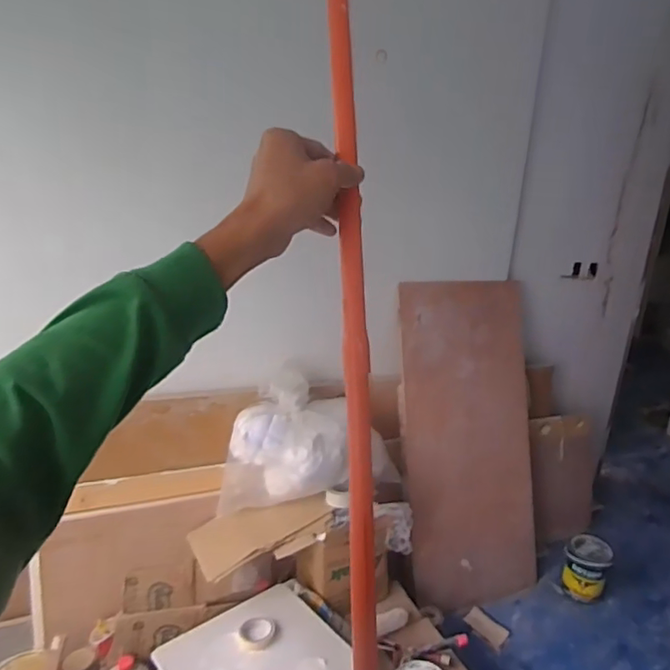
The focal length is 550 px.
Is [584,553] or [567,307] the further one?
[567,307]

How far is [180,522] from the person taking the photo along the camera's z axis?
6.273ft

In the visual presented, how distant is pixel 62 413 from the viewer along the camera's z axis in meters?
0.345

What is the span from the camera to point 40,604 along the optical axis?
1778 millimetres

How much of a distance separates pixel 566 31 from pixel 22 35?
1853 millimetres

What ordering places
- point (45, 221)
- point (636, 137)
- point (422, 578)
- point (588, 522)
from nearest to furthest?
point (45, 221), point (422, 578), point (636, 137), point (588, 522)

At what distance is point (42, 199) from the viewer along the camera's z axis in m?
1.757

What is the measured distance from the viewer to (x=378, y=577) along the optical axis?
1.767m

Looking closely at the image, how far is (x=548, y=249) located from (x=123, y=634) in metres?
2.143

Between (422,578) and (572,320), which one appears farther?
(572,320)

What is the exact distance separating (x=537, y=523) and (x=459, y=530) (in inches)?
20.24

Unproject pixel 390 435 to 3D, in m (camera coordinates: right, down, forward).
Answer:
(0.222, 0.385, 2.114)

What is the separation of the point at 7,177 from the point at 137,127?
384mm

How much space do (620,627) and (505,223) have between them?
157.5 cm

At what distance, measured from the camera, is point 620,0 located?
2.017 metres

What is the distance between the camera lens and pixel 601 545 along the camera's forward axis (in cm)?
210.5

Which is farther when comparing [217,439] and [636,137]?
[636,137]

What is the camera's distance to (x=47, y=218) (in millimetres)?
1781

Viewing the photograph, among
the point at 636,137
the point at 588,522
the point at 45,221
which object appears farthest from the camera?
the point at 588,522

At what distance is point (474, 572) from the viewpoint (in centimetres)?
209.5

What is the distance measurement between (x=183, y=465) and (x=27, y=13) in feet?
4.410

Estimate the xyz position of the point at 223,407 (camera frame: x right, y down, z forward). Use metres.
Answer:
(-0.364, 0.246, 1.930)

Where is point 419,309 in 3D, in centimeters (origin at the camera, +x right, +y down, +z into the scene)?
(32.4, -9.5, 204.1)
